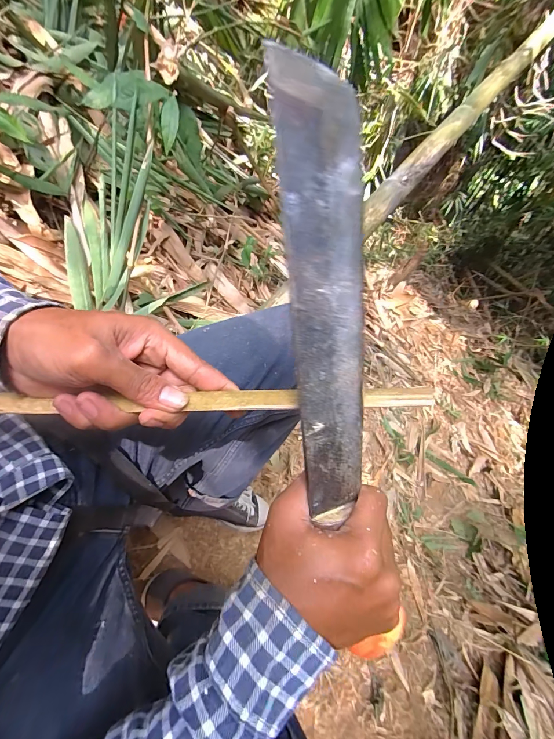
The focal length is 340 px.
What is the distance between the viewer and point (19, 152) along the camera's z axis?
66.6 cm

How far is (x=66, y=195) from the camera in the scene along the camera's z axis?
67.3cm

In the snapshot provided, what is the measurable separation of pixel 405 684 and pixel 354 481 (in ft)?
2.42

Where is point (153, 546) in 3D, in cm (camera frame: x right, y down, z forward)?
(-21.3, 30.4, 58.0)

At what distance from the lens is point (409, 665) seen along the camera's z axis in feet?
2.31

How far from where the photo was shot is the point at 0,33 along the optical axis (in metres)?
0.86

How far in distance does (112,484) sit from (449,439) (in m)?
1.64

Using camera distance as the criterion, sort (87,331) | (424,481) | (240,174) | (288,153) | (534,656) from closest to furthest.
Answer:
1. (288,153)
2. (87,331)
3. (534,656)
4. (424,481)
5. (240,174)

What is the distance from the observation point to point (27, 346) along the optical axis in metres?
0.19

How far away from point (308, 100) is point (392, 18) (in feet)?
7.95

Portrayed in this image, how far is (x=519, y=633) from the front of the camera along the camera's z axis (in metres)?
0.82

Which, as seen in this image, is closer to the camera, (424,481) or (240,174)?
(424,481)

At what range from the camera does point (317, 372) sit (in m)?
0.19

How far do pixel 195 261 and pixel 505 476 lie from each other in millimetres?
1717

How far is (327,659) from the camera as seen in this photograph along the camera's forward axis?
202mm

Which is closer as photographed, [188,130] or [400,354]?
[188,130]

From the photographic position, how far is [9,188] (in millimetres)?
629

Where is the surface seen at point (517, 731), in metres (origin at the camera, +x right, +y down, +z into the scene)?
(0.450, 0.675, 0.629)

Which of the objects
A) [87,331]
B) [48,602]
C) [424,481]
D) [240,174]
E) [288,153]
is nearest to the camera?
[288,153]

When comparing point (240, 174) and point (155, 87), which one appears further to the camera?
point (240, 174)

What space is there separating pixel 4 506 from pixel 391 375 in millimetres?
1663

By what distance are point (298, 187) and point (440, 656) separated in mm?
1000

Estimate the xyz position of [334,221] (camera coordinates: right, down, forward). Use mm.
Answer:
(30, -76, 174)
